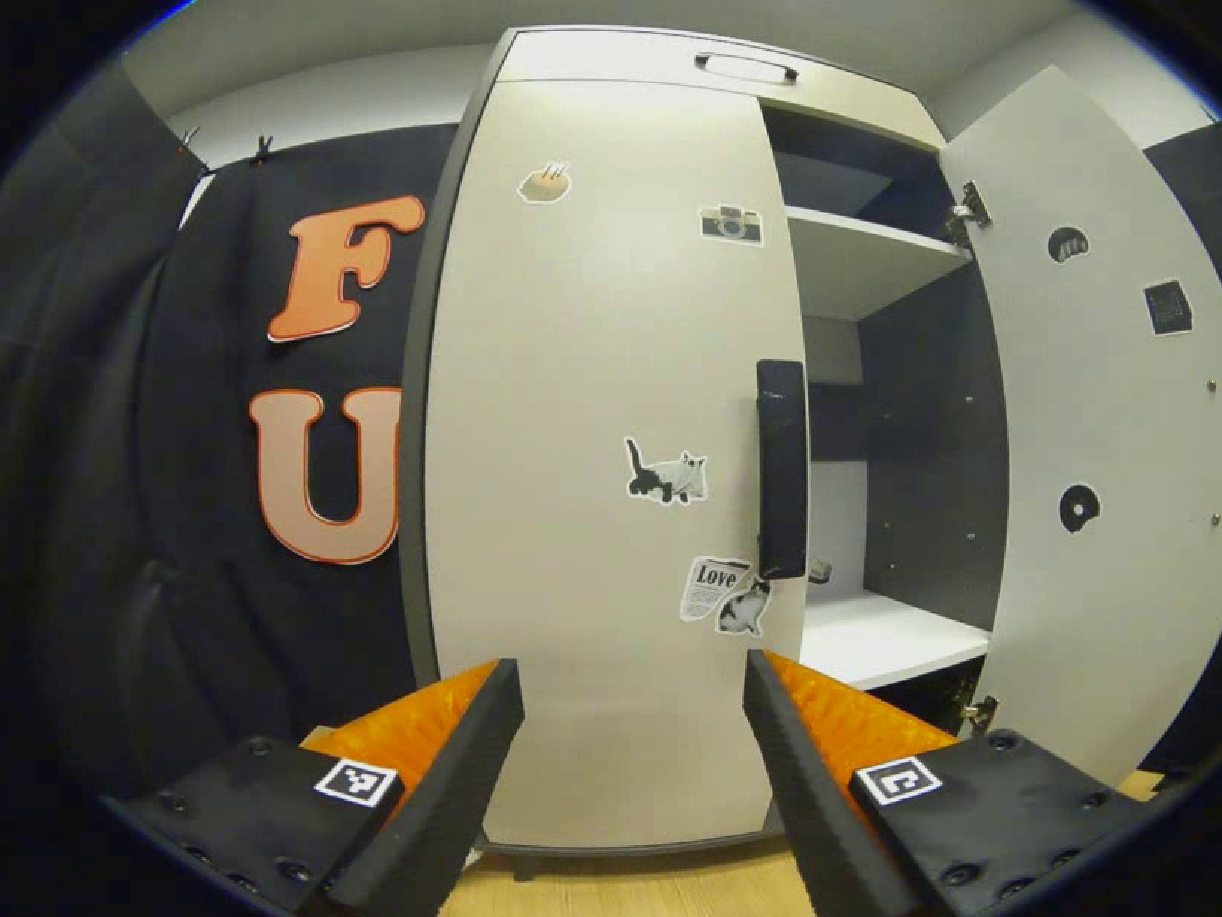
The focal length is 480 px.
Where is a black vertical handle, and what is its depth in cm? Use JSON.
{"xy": [780, 373], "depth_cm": 26.6}
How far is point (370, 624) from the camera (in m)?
0.666
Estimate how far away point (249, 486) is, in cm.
63.7
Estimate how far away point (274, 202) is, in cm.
67.3
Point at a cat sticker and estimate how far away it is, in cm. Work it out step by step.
Position in the image: (672, 480)
Opposite edges: (630, 468), (707, 485)
Span in the image = sqrt((707 - 630)^2 + (485 - 468)^2) = 79 px
Physical span ≈ 5.0 cm
Depth = focal length * physical span / span in the image = 480 * 5.0 / 79 = 30.4 cm
